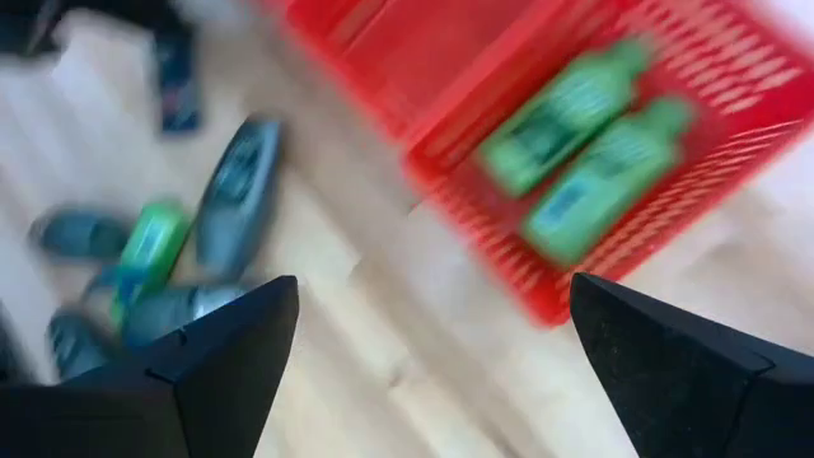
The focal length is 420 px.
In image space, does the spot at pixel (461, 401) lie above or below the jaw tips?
Below.
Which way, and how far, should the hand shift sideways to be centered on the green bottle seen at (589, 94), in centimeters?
Right 8.3 cm.
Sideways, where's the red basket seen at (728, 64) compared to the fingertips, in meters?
Right 0.141 m.
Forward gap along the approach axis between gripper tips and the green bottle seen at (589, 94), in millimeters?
About 125 mm.
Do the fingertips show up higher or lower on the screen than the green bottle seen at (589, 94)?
Lower.
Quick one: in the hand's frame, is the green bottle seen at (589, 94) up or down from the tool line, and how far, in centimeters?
Up 4.6 cm.
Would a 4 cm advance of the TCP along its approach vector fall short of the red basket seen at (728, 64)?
Yes.
